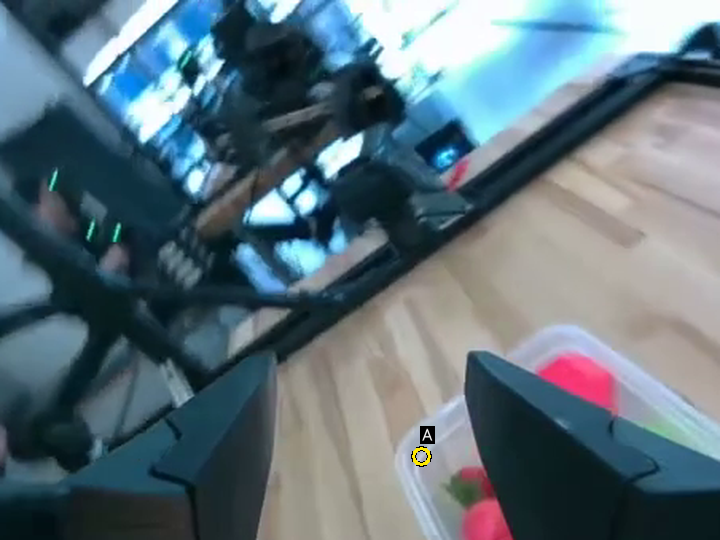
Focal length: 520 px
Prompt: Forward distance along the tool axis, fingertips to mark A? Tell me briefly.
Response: Something like 0.227m.

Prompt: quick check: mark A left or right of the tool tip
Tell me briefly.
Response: Looks like right.

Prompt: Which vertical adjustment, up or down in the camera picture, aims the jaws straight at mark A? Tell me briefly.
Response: Go down to aim at mark A.

